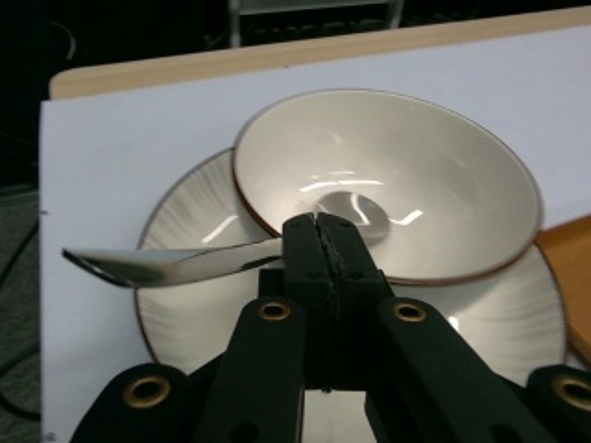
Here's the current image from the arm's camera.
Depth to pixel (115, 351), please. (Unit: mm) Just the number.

175

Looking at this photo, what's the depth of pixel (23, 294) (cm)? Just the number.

95.3

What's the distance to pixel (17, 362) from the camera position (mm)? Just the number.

836

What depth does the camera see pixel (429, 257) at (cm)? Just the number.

18.5

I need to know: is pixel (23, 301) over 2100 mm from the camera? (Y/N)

N

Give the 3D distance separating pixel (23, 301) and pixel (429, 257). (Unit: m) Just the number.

1.059

